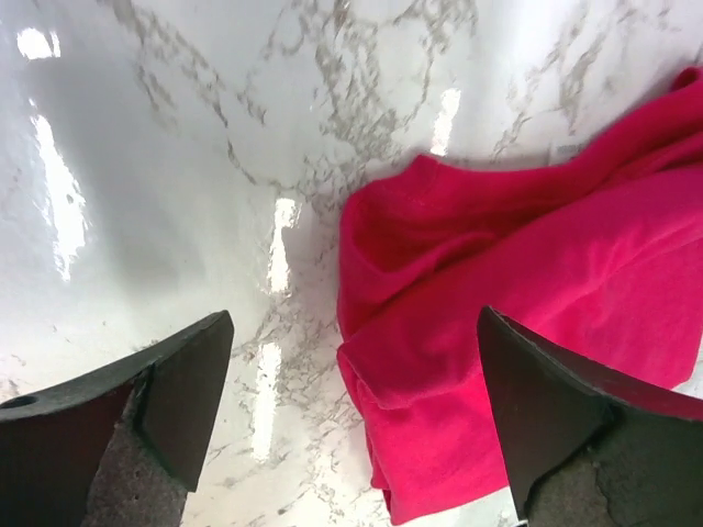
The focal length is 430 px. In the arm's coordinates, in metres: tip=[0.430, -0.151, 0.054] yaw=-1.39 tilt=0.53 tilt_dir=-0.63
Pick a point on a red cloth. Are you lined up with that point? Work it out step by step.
Red cloth: at (584, 247)
Spot straight below the gripper: (317, 266)
Offset right in the picture ≈ 0.098 m
Offset up in the picture ≈ 0.011 m
Picture right, in the arm's axes = (cos(yaw), sin(yaw)) = (cos(-1.39), sin(-1.39)) = (0.180, -0.984)
Picture up, in the arm's axes = (-sin(yaw), cos(yaw)) = (0.984, 0.180)
Move = offset right · picture right + offset up · picture up = 0.098 · (0.180, -0.984) + 0.011 · (0.984, 0.180) = (0.028, -0.094) m
New position = tip + move = (0.430, -0.151) + (0.028, -0.094) = (0.458, -0.245) m
Distance to move = √(0.028² + (-0.094)²) = 0.098 m
Lined up (within 0.02 m)? 0.098 ≥ 0.02, so no
